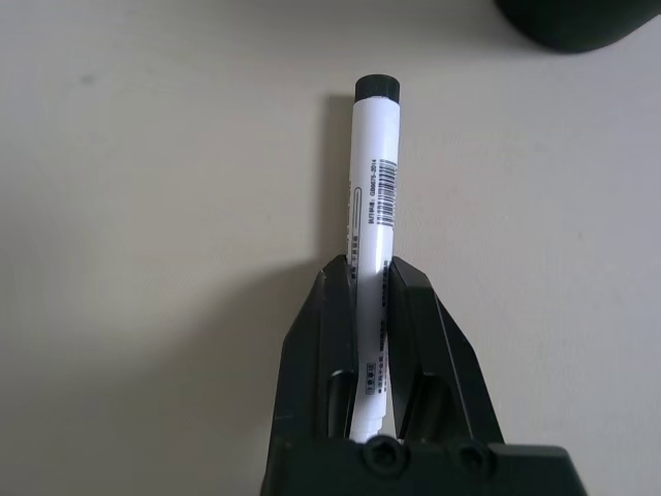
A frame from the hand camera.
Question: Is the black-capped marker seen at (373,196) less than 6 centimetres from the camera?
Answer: no

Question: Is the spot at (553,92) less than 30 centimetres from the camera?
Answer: yes

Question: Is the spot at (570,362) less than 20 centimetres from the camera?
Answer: yes

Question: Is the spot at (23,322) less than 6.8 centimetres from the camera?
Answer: no

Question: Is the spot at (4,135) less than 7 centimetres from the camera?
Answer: no

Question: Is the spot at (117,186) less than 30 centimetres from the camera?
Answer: yes

